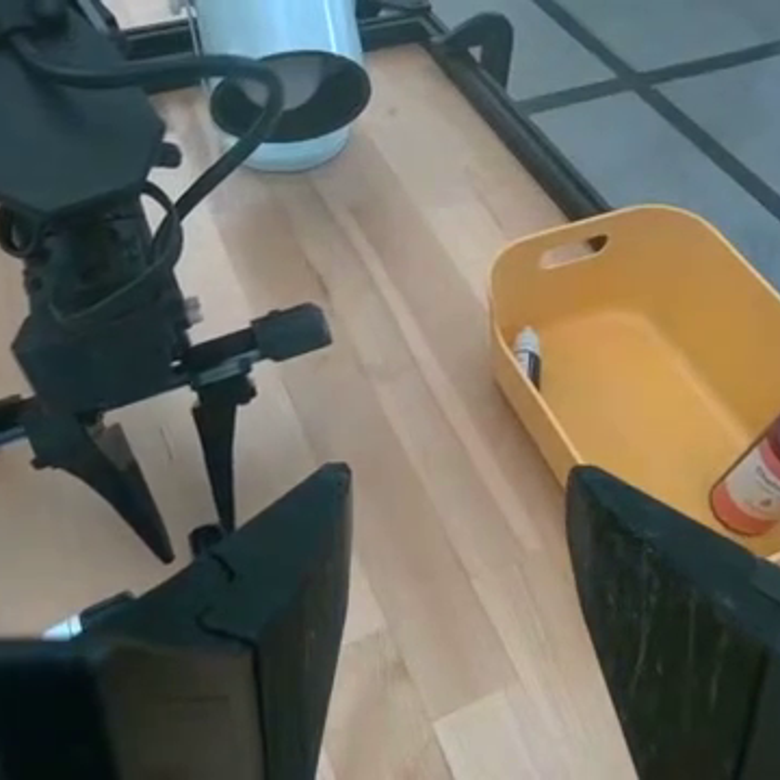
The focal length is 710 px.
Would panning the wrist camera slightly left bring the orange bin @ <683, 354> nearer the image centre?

No.

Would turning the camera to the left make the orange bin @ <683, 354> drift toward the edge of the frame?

Yes.

